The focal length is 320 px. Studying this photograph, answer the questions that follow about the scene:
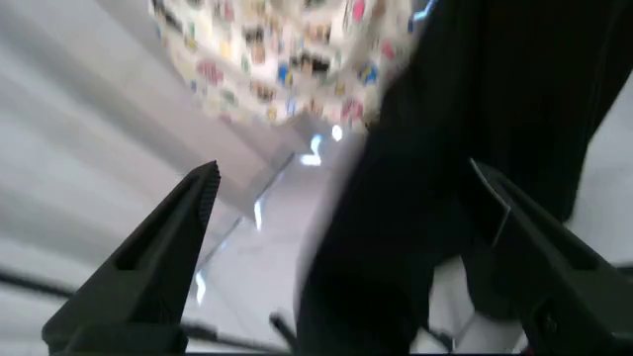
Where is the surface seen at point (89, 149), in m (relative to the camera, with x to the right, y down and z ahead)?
(-0.703, -0.096, 0.980)

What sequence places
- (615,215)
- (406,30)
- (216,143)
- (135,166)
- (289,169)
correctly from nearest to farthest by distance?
(406,30)
(615,215)
(135,166)
(216,143)
(289,169)

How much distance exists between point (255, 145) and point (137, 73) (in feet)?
1.80

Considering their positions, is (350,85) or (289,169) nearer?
(350,85)

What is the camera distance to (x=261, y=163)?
4.849 feet

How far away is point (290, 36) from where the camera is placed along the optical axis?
0.53 meters

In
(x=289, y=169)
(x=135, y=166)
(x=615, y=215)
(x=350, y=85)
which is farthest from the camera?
(x=289, y=169)

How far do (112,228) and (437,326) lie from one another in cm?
113.6

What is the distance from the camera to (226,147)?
4.317ft

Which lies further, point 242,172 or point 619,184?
point 242,172

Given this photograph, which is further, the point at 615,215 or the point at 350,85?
the point at 615,215

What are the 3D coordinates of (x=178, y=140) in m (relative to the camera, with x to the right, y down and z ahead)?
(-0.502, -0.145, 1.165)

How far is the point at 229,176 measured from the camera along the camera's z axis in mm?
1389

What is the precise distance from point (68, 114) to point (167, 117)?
0.28 m

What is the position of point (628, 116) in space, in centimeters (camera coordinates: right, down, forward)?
(97.4, -20.2, 99.0)

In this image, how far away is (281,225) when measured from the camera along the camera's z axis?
4.616 ft

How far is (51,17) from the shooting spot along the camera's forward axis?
0.78 m

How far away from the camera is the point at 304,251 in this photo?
4.210 ft

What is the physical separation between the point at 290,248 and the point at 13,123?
95.7cm

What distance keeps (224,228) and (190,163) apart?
382mm

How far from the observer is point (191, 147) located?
121.4cm

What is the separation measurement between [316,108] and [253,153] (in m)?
0.80

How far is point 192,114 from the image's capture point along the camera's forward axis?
1.16 metres
